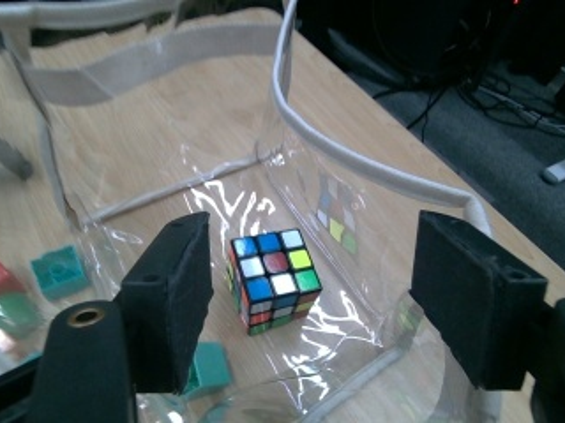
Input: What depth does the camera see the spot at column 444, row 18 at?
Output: 143.0 centimeters
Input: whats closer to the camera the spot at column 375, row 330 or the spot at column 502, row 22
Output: The spot at column 375, row 330
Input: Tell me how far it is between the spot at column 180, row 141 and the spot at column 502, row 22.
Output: 176.1 centimeters
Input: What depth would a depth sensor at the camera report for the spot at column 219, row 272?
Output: 33.8 centimeters
